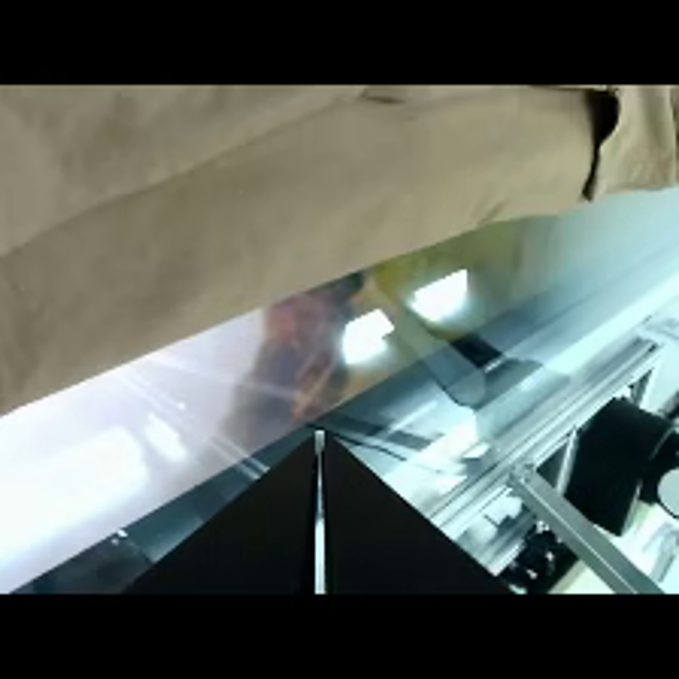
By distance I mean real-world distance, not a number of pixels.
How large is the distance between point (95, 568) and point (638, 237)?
0.611 meters

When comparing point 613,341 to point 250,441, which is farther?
point 613,341

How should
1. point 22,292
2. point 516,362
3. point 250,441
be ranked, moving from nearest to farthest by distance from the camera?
1. point 22,292
2. point 250,441
3. point 516,362

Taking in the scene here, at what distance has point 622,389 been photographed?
82.5 centimetres

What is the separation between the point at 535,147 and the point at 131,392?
0.310 m

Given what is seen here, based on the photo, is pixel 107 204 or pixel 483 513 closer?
pixel 107 204

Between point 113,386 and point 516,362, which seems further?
point 516,362

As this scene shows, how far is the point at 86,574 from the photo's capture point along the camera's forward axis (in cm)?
35.0

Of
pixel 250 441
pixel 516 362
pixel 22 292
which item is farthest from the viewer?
pixel 516 362

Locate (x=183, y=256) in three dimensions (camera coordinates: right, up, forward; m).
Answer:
(-0.057, 0.041, 0.310)

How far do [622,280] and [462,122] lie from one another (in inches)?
16.19

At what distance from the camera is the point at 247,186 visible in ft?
1.049

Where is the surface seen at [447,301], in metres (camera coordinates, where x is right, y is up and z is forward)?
(0.089, 0.034, 0.497)

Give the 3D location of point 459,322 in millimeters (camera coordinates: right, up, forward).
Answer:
(102, 21, 523)

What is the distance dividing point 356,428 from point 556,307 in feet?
0.878

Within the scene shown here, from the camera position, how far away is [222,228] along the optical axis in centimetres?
31.9

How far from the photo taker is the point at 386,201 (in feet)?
1.290

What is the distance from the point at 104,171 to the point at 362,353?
0.217 m

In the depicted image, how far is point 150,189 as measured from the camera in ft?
0.934

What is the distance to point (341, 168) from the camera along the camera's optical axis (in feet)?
1.171

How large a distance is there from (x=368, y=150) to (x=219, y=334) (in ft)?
0.392

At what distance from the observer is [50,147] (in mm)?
250

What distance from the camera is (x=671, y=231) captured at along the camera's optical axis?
795 mm
